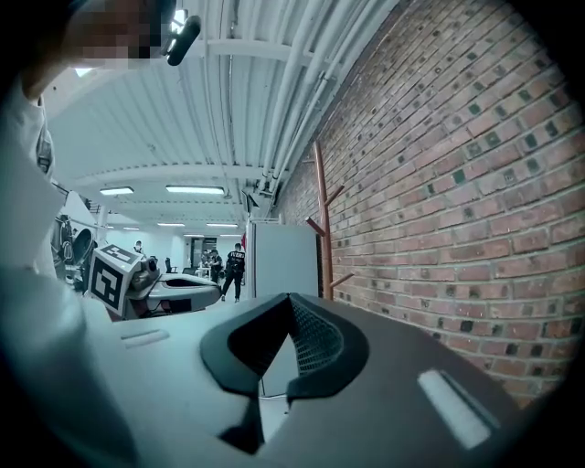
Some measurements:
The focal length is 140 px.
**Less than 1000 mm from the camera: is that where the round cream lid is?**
No round cream lid in view

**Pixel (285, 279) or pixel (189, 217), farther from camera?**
Pixel (189, 217)

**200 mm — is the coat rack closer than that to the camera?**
Nope

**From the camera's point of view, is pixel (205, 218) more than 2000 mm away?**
Yep

